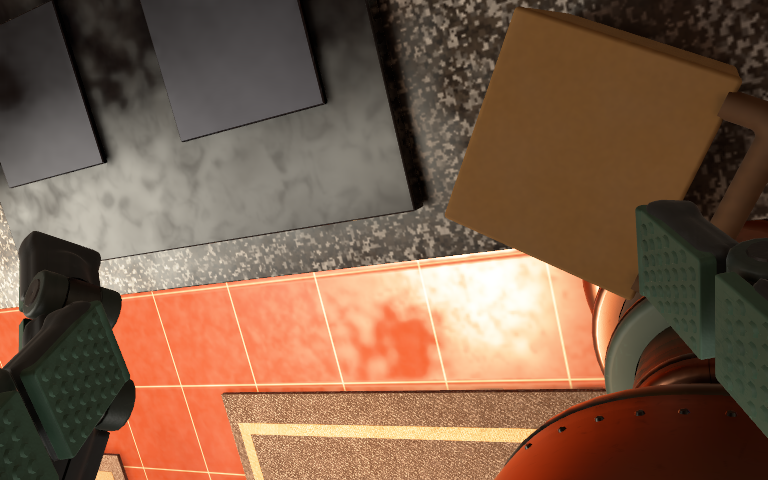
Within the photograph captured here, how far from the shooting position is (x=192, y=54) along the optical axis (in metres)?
0.637

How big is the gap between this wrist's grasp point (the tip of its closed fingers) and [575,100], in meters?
0.258

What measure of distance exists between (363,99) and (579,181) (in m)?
0.245

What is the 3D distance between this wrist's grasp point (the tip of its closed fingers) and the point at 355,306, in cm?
166.6

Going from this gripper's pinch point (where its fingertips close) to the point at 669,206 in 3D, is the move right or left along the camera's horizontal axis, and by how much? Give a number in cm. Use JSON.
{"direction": "right", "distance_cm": 7.1}

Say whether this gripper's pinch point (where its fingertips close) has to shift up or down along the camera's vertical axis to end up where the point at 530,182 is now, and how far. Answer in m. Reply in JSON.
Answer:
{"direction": "up", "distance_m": 0.050}

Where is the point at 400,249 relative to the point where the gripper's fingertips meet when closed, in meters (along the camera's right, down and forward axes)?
(0.020, -0.005, 0.453)

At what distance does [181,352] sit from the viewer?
2.196 meters

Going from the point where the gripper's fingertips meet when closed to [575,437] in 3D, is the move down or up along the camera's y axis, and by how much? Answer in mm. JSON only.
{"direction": "down", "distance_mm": 129}

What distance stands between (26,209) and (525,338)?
1.163 meters

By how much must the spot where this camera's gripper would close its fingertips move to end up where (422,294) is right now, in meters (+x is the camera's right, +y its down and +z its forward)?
(0.105, 0.128, 1.549)

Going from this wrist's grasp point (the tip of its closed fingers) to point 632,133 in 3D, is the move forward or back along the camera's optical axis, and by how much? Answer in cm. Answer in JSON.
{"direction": "forward", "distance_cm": 20.1}

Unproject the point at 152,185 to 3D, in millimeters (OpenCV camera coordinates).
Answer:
(-253, -60, 719)

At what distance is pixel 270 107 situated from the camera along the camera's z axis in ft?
2.013

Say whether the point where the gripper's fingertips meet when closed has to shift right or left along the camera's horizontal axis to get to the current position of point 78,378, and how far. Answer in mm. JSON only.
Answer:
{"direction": "left", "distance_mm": 69}

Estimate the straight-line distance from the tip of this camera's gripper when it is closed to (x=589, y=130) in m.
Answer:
0.257

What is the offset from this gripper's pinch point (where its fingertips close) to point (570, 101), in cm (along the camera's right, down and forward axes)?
(11.3, -9.5, 21.2)

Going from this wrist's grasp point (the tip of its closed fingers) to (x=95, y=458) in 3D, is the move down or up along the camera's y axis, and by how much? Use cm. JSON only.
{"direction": "down", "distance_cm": 4.9}

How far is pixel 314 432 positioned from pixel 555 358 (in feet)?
2.612

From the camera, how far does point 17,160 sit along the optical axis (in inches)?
31.39
